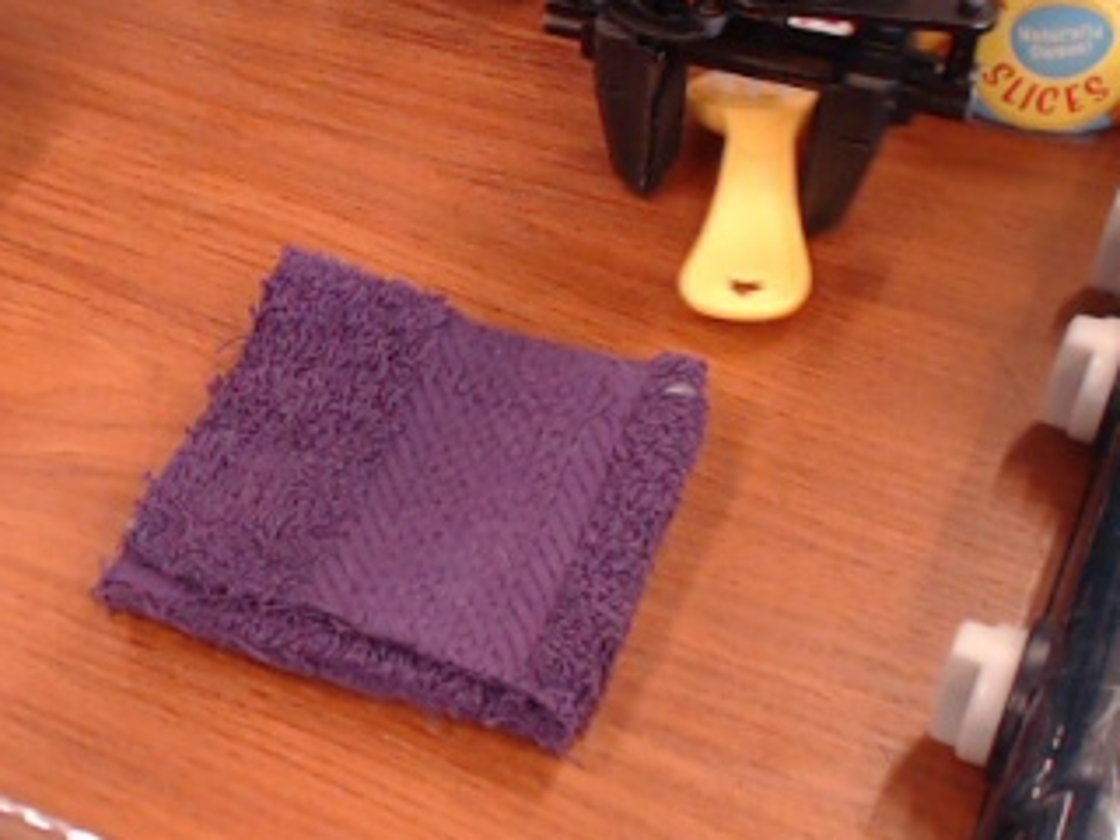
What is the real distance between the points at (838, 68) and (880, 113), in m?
0.015
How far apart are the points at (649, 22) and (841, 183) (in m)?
0.059
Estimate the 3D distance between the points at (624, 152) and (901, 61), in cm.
7.1
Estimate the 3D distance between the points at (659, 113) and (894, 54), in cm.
6.3
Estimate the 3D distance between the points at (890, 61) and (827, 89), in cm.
1.5
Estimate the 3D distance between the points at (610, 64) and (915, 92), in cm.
7.0
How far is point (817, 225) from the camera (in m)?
0.511
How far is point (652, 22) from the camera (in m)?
0.502
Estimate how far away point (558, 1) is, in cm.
50.9
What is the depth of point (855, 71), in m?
0.480
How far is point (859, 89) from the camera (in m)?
0.479
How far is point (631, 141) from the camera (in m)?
0.517
